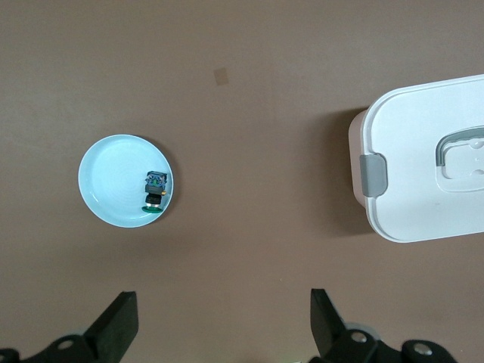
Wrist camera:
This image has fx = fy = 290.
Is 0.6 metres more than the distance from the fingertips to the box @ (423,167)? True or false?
true
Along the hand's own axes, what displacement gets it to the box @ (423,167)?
0.276 metres right, 0.064 metres up, 0.274 metres forward
